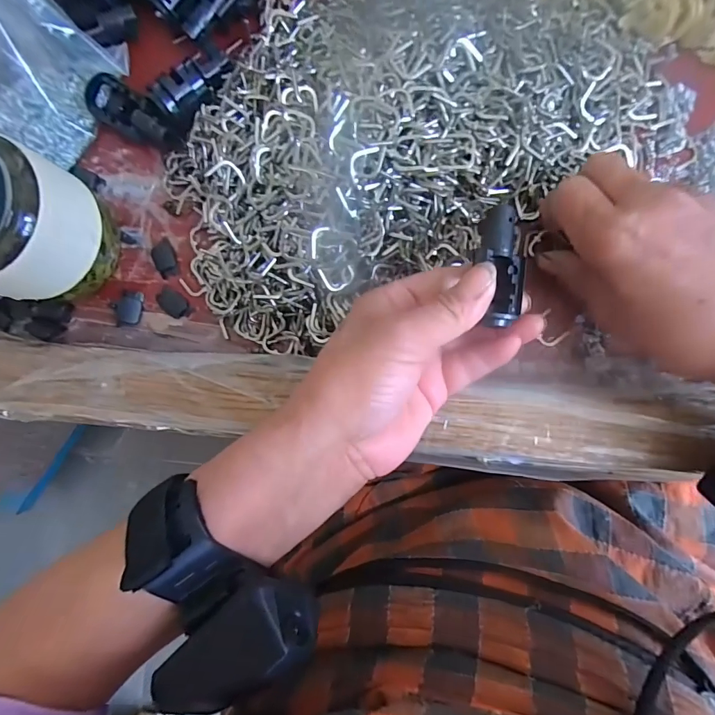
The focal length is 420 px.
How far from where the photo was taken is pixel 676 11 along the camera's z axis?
0.225 meters

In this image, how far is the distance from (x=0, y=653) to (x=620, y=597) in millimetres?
319

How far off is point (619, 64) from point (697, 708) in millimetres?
345

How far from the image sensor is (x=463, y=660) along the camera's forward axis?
0.217m

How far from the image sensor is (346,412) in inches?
6.29

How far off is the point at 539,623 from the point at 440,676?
0.063 metres

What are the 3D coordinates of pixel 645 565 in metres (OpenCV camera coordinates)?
(0.189, 0.137, 0.275)

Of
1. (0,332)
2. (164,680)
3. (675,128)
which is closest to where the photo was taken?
(164,680)

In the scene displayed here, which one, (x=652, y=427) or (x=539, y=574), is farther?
(x=539, y=574)

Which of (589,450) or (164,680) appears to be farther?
(589,450)

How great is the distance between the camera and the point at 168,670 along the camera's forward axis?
0.539 feet

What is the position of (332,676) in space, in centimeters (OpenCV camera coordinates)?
(-1.3, 17.0, 22.3)

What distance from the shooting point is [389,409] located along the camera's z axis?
166mm

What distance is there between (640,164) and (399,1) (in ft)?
0.534

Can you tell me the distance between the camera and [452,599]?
23.9 centimetres

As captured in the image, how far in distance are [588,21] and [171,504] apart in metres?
0.322

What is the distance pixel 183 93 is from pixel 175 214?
68mm

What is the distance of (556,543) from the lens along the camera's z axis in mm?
273

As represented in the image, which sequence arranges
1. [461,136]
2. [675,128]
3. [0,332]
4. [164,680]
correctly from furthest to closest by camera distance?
[0,332] > [675,128] > [461,136] > [164,680]

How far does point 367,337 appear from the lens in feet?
0.547

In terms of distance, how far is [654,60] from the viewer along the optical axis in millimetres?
236

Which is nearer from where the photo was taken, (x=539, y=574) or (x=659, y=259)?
(x=659, y=259)

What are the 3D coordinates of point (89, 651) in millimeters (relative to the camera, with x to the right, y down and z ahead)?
(-111, 122, 173)
